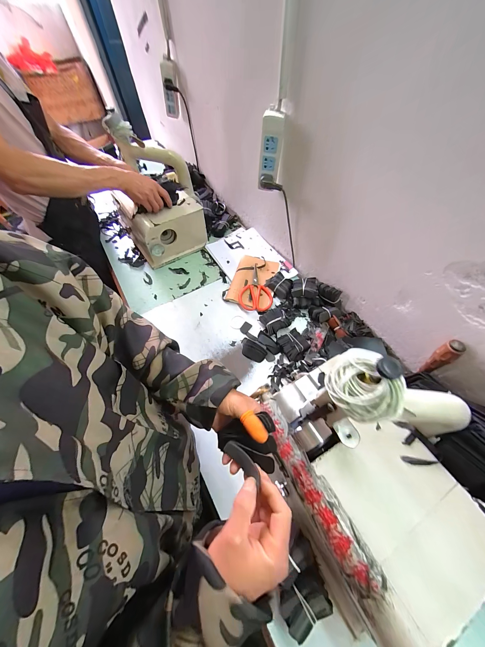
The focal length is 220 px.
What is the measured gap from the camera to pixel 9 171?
47.7cm

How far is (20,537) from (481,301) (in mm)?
616

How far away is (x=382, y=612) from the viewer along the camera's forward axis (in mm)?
274

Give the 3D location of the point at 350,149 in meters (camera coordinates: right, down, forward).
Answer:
(0.213, -0.343, 0.438)

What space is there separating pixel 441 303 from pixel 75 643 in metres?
0.62

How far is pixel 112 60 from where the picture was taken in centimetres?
155.9

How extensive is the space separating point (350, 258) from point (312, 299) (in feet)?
0.49

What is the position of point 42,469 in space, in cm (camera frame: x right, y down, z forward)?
(-13.4, 9.8, 14.8)

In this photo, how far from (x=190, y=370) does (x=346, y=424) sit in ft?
0.91

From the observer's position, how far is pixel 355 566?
29.4 centimetres

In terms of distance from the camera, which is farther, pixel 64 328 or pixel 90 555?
pixel 64 328

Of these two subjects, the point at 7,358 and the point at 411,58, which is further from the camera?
the point at 411,58

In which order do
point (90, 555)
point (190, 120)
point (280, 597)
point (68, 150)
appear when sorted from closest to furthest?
point (90, 555)
point (280, 597)
point (68, 150)
point (190, 120)

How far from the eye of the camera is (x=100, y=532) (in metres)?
0.19

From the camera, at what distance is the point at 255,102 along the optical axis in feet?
2.19

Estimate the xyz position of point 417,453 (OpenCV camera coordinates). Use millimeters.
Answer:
(283, 210, 358)

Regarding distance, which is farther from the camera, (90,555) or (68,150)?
(68,150)

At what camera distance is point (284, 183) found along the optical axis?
0.60m

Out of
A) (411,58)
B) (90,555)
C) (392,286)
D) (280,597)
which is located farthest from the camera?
(392,286)

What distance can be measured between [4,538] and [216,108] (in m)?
1.04

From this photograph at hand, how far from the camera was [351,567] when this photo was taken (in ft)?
0.97

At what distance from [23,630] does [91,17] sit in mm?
2824

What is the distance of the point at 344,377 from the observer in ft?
0.75
